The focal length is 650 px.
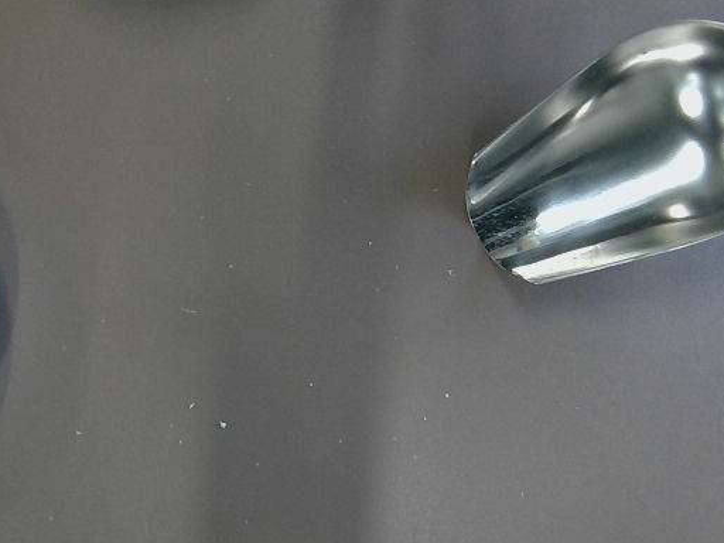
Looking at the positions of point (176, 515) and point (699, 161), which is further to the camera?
point (176, 515)

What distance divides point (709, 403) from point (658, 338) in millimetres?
40

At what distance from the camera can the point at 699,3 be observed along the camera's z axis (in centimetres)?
32.1

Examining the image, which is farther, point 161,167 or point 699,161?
point 161,167

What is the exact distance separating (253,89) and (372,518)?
23.1 cm

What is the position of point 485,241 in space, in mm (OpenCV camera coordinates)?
(62, -15, 325)

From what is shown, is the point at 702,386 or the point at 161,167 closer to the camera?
the point at 702,386

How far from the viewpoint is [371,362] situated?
1.104 feet

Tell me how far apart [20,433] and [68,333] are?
0.198 feet

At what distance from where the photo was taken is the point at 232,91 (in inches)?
13.60

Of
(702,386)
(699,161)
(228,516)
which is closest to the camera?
(699,161)

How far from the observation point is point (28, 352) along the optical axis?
357 millimetres

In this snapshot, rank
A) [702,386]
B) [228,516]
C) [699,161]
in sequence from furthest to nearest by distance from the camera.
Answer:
[228,516] > [702,386] > [699,161]

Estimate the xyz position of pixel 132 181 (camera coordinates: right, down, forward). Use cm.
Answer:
(-12.3, -4.8, 35.1)

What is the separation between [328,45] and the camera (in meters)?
0.340

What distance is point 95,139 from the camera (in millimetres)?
353

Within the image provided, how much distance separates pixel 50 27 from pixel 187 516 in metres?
0.273

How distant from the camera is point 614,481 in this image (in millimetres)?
323

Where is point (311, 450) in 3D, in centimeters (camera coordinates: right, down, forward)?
(-2.6, 9.2, 33.9)

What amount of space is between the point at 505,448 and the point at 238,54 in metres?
0.247

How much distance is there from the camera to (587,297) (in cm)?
32.5

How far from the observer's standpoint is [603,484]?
324mm

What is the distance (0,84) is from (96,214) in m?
0.091
